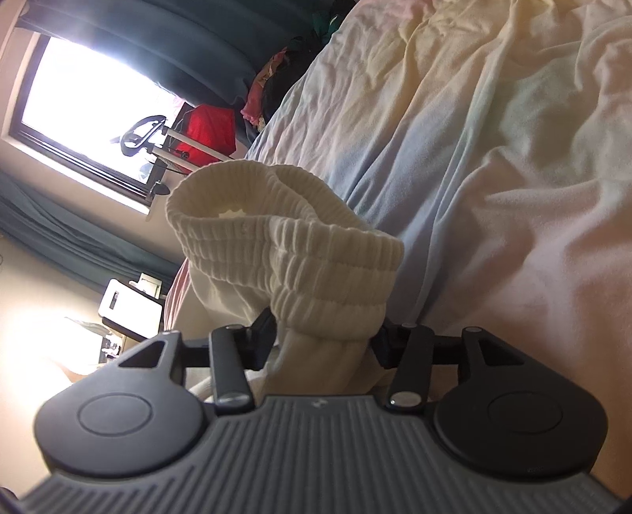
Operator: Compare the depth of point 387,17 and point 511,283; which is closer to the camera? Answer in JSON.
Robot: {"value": "point 511,283"}
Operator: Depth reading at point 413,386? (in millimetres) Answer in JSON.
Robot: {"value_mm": 62}
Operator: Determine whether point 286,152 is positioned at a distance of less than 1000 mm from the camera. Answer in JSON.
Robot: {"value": true}
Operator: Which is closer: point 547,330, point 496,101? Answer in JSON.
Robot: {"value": "point 547,330"}
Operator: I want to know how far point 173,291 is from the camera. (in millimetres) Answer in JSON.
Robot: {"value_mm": 724}
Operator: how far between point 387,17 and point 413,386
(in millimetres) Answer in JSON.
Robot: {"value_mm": 531}
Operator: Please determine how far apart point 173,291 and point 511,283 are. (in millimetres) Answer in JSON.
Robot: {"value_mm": 786}
